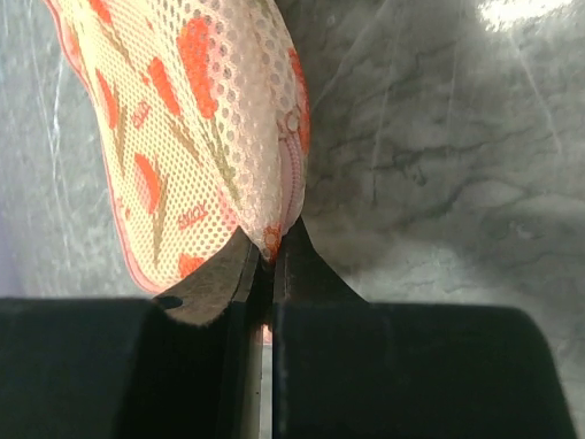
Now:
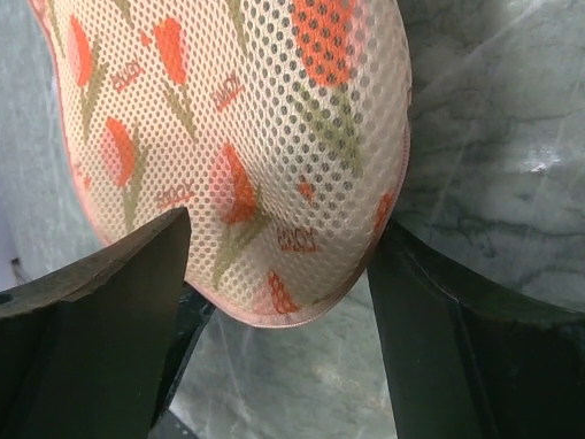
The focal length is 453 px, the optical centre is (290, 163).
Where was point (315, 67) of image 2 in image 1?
moved
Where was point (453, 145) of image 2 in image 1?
[379, 90]
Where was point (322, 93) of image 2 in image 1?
moved
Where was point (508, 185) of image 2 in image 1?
[426, 114]
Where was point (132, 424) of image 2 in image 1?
on the gripper
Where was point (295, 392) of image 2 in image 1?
hidden
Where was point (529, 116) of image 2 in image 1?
[431, 49]
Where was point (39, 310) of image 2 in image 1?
on the gripper
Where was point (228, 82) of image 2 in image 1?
moved
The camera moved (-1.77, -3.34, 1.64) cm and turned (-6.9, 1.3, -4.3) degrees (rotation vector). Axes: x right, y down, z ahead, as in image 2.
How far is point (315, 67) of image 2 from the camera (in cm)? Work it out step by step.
Match in image 1: it moved, so can't triangulate
Estimated depth ≈ 10.7 cm
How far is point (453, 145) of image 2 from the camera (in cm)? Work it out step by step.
Match in image 1: (379, 90)
Lens distortion: small
Corrected for the turn = (379, 90) rotated by (6.9, -1.3, 4.3) degrees = (378, 40)
Shift in y = 40 − 145 = -105 px
Pixels from centre = 40 − 163 = -123 px
Depth = (focal length × move down − pixels from centre × move ahead) / shift = (453 × (-3.34) − (-123) × 1.64) / (-105) = (-1513.02 − (-201.72)) / (-105) = -1311.3 / (-105) = 12.5 cm
